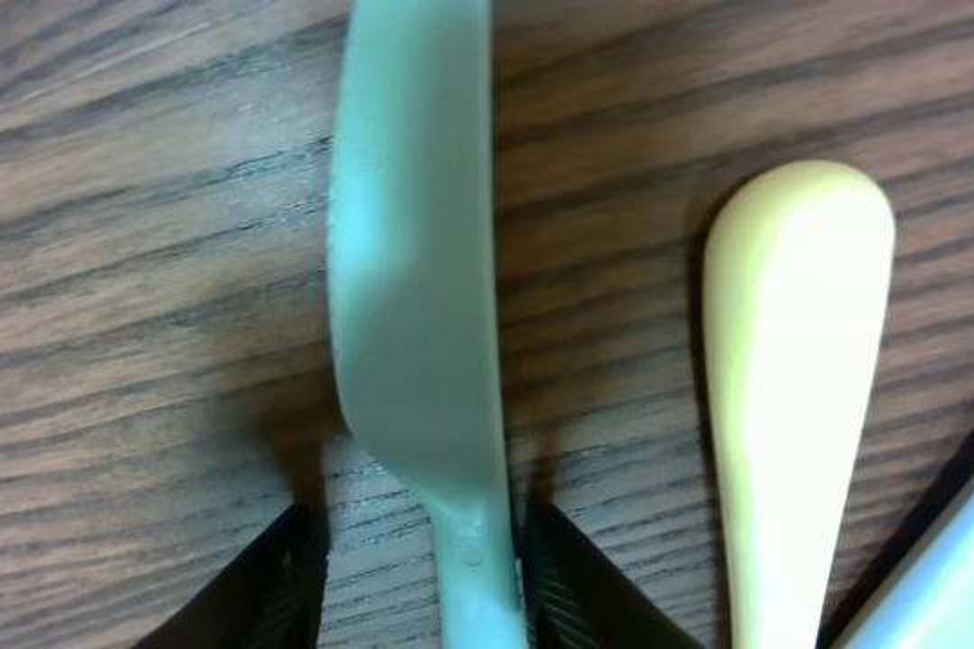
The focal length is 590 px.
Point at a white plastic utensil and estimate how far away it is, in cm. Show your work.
Position in the image: (798, 271)
Endpoints: (710, 395), (864, 416)
Size in pixels = √((864 − 710)² + (416 − 395)²) = 155 px
Actual size ≈ 2.0 cm
Depth = focal length × actual size ÷ size in pixels = 590 × 2.0 ÷ 155 = 7.6 cm
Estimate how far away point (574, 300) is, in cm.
8.0
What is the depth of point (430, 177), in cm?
7.0
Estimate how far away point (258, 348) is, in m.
0.083
